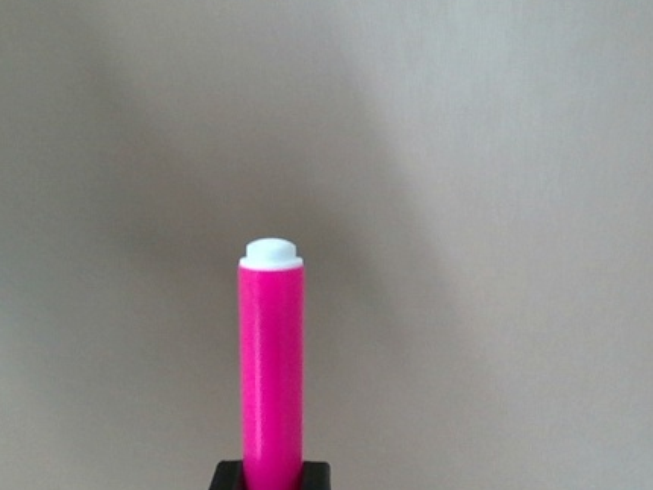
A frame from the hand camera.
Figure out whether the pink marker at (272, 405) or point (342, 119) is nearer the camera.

pink marker at (272, 405)

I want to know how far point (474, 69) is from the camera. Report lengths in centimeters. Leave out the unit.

30.2

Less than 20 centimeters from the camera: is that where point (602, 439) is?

No

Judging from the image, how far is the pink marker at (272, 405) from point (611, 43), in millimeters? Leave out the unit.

256

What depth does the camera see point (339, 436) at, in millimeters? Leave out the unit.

361

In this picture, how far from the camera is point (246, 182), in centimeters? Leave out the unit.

32.7

